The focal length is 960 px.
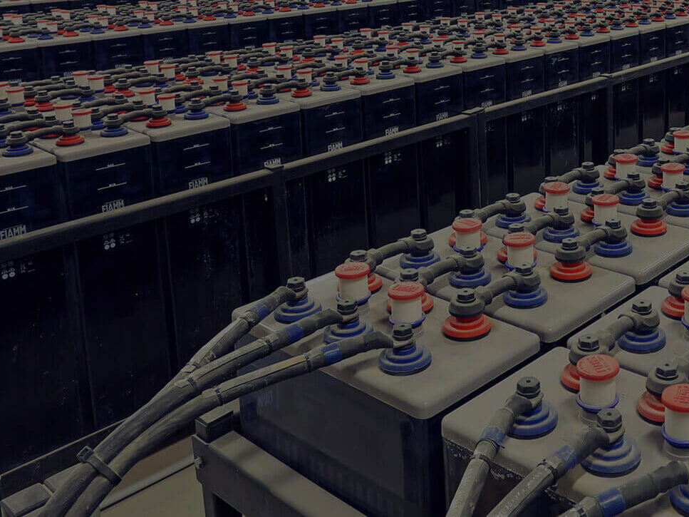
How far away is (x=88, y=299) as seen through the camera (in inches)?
119

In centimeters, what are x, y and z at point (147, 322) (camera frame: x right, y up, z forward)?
(-63, -21, 318)

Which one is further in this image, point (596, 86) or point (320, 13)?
point (320, 13)

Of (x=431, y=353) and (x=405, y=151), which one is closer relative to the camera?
(x=431, y=353)

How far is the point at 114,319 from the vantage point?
3.09 meters

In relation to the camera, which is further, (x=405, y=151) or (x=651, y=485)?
(x=405, y=151)

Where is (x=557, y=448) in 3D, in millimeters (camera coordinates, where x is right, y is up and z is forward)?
(262, -235, 1160)

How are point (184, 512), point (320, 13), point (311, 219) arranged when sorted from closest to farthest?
point (184, 512) < point (311, 219) < point (320, 13)

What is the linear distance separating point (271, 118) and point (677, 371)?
232cm

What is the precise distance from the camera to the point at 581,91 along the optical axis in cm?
454

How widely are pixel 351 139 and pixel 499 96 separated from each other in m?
0.90

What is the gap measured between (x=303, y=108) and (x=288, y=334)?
210cm

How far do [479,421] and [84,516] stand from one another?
0.56 m

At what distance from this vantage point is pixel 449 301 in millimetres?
1633

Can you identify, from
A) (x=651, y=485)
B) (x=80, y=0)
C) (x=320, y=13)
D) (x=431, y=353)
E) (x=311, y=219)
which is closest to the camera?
(x=651, y=485)

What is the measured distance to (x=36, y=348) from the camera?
2.93 metres

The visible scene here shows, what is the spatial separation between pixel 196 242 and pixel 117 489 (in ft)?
2.69

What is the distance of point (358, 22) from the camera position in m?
6.53

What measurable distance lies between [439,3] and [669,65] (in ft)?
8.86

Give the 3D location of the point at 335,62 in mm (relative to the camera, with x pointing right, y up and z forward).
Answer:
(-37, 858, 4228)

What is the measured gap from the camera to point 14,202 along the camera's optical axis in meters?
2.79

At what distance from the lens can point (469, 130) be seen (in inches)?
159

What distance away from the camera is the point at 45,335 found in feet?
9.63
